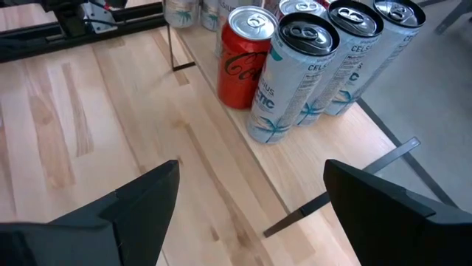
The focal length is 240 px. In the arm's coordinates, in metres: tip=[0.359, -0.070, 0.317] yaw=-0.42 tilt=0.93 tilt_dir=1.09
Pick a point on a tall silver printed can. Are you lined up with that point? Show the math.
Tall silver printed can: at (181, 14)
Where the gripper would land if lowered straight down: (225, 251)
Offset right in the picture ≈ -0.083 m
Offset up in the picture ≈ 0.304 m
Picture right, in the arm's axes = (cos(yaw), sin(yaw)) = (cos(-0.42), sin(-0.42)) = (0.913, -0.408)
Picture up, in the arm's axes = (-sin(yaw), cos(yaw)) = (0.408, 0.913)
Move = offset right × picture right + offset up × picture up = -0.083 × (0.913, -0.408) + 0.304 × (0.408, 0.913) = (0.048, 0.311) m
Target = tip + move = (0.359, -0.070) + (0.048, 0.311) = (0.407, 0.241) m
Distance to move = √(0.048² + 0.311²) = 0.315 m
Lined up (within 0.02 m)? 0.315 ≥ 0.02, so no
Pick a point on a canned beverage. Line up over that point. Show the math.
Canned beverage: at (305, 38)
Where the gripper would land if lowered straight down: (225, 251)
Offset right in the picture ≈ 0.050 m
Offset up in the picture ≈ 0.129 m
Picture right, in the arm's axes = (cos(yaw), sin(yaw)) = (cos(-0.42), sin(-0.42)) = (0.913, -0.408)
Picture up, in the arm's axes = (-sin(yaw), cos(yaw)) = (0.408, 0.913)
Move = offset right × picture right + offset up × picture up = 0.050 × (0.913, -0.408) + 0.129 × (0.408, 0.913) = (0.098, 0.097) m
Target = tip + move = (0.359, -0.070) + (0.098, 0.097) = (0.457, 0.027) m
Distance to move = √(0.098² + 0.097²) = 0.138 m
Lined up to begin with (within 0.02 m)? 0.138 ≥ 0.02, so no
